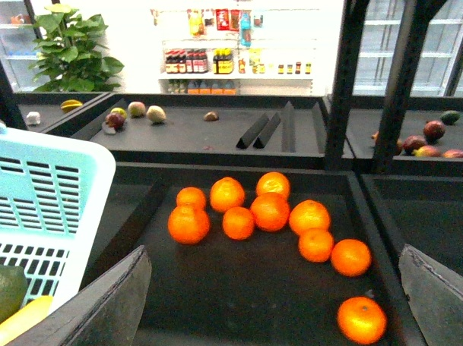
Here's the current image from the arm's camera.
Q: How far are the gripper fingertips from the basket near column 45, row 190 in mm?
A: About 400 millimetres.
